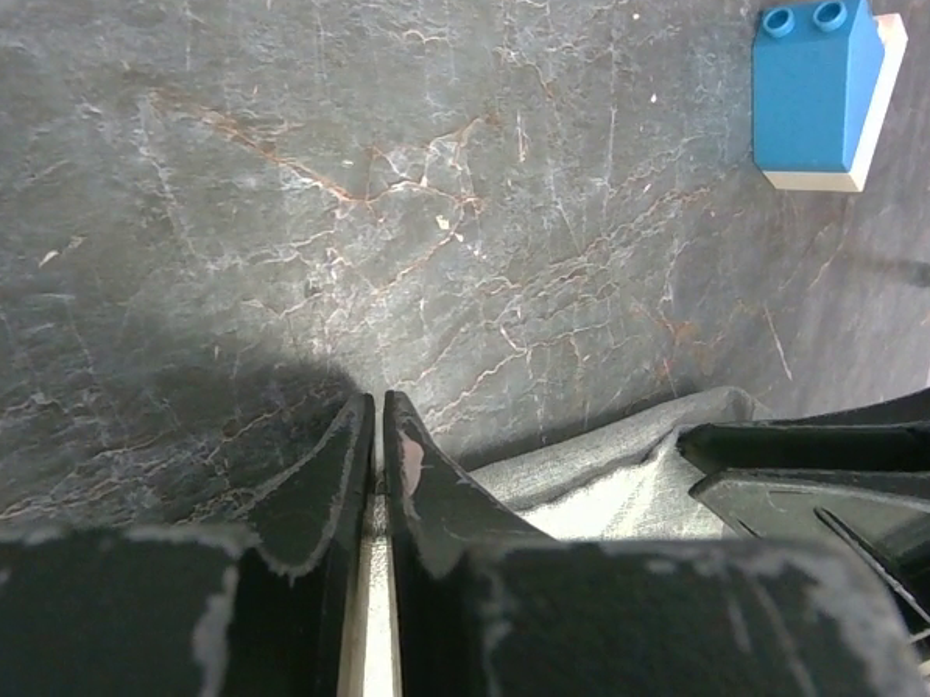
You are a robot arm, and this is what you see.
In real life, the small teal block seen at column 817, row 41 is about 5.8 centimeters long.
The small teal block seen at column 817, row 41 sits 23.0 centimeters from the camera.
